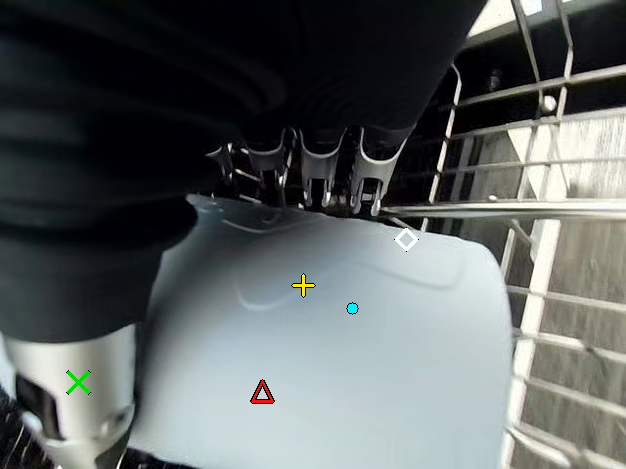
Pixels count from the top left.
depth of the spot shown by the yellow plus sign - 9 centimeters
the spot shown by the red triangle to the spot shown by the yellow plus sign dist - 3 centimeters
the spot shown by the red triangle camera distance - 9 centimeters
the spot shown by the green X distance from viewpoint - 7 centimeters
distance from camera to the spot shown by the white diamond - 10 centimeters
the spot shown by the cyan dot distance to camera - 9 centimeters
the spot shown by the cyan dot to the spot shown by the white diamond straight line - 3 centimeters
